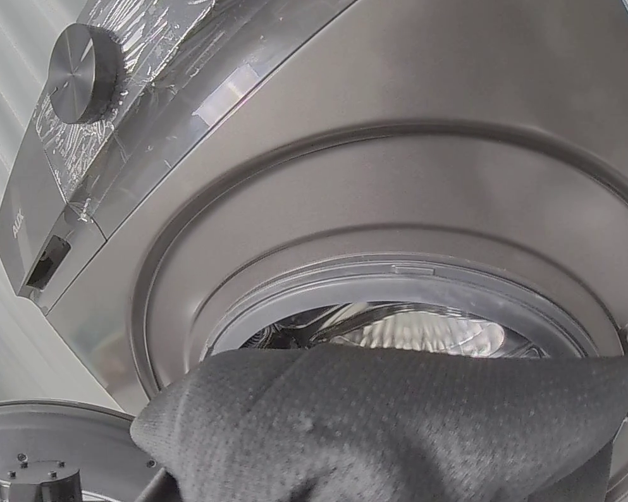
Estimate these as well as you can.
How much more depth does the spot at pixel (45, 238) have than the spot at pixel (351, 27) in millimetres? about 91 millimetres
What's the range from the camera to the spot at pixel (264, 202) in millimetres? about 174 millimetres
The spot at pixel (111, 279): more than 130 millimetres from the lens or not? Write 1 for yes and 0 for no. 1
